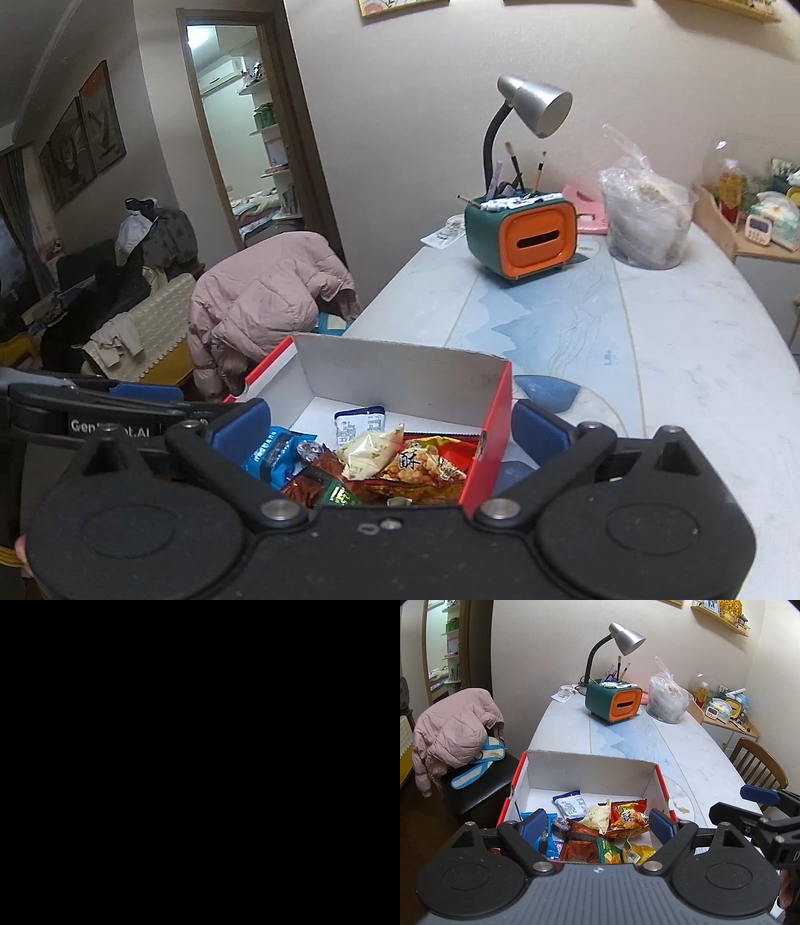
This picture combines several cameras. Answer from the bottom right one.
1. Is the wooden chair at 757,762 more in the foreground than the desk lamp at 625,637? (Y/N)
N
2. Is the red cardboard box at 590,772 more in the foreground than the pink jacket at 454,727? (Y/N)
Y
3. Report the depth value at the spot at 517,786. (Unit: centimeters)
Maybe 29.7 centimeters.
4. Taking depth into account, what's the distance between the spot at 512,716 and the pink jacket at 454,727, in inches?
Straight line: 21.3 inches.
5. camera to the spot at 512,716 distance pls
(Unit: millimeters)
Estimated at 1182 millimeters.
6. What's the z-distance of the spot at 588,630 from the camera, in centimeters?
I'd say 86.2 centimeters.
